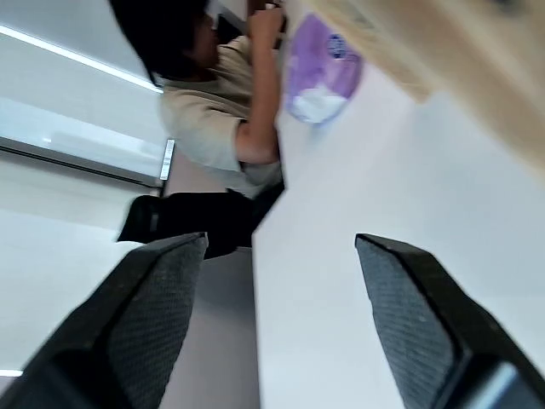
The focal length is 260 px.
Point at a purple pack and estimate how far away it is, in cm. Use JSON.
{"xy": [319, 73], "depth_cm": 32.0}
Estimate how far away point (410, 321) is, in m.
0.06
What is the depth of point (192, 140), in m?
0.66
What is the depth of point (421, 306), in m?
0.06
